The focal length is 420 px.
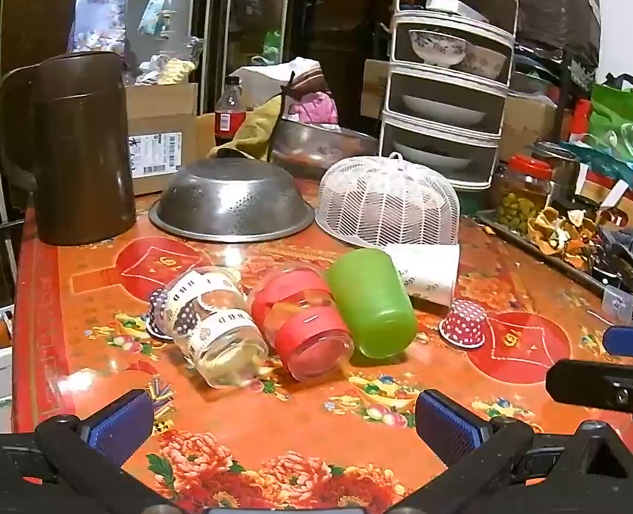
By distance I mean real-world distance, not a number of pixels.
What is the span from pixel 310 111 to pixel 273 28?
635 millimetres

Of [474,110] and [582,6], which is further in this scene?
[582,6]

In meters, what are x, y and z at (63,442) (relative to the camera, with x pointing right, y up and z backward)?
(-0.054, -0.039, -0.070)

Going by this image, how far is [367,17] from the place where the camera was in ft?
4.591

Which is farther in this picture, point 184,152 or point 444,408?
point 184,152

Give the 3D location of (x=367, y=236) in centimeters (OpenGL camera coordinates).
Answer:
(7.0, 2.8, -56.1)

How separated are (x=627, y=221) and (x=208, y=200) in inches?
39.94

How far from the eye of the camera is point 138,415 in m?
0.119

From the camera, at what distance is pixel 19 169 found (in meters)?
0.441

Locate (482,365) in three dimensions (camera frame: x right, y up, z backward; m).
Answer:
(0.162, -0.102, -0.370)

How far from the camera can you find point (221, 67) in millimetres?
1157

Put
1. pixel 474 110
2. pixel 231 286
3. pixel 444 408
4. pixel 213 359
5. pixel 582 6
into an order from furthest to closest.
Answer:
1. pixel 582 6
2. pixel 474 110
3. pixel 231 286
4. pixel 213 359
5. pixel 444 408

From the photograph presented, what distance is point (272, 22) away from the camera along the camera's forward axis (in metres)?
1.207

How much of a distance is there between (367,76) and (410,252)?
4.001 ft

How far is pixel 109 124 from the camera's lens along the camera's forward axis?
490 mm

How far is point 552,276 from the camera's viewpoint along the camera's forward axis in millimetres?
580

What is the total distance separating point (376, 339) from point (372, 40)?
143.8 centimetres

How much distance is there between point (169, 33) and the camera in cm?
102.7

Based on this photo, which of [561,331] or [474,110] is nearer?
[561,331]

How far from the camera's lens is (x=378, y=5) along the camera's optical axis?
1376 millimetres

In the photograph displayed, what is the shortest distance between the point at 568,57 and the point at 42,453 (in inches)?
50.83

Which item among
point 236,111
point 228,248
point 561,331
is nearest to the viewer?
point 561,331

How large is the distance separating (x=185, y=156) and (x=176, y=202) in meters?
0.178
